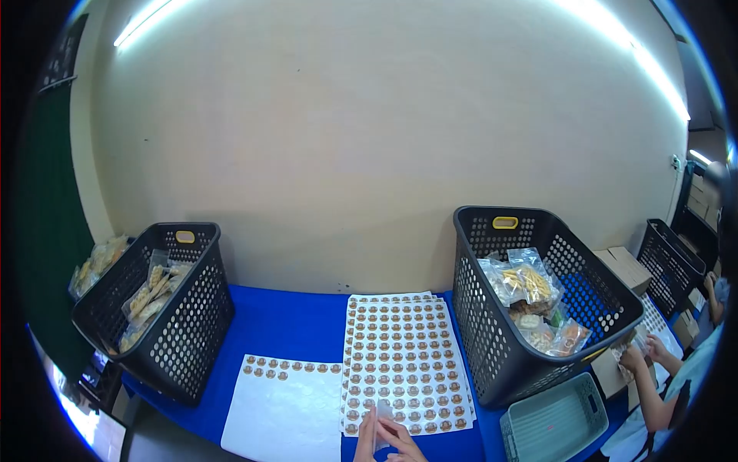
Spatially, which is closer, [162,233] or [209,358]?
[209,358]

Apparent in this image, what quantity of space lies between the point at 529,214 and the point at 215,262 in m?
1.02

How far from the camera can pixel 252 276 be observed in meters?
0.82

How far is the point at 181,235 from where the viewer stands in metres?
0.63

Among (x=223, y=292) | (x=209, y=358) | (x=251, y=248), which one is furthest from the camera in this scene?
(x=251, y=248)

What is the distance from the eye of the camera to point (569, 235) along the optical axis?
22.92 inches

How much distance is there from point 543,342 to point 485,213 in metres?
0.44

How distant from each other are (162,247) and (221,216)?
315mm

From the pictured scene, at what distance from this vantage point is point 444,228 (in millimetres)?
744

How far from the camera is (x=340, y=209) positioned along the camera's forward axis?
2.382 feet

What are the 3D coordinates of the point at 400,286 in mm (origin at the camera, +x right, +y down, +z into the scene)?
(91, 225, 829)

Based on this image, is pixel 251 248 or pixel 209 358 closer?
pixel 209 358

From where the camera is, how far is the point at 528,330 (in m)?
0.49

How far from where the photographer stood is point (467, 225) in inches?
27.39

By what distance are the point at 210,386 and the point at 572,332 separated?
42.05 inches

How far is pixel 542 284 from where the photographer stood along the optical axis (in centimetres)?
60.1

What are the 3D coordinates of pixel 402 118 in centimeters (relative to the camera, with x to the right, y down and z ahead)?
(7.7, -29.5, 61.8)

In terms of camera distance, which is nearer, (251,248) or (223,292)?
(223,292)

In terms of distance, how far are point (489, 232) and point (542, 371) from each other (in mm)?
508

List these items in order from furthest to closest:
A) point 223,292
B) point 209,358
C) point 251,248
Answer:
point 251,248
point 223,292
point 209,358

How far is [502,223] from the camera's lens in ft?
2.30

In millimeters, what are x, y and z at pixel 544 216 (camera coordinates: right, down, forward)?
(579, -26, 658)

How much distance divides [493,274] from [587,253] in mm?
330
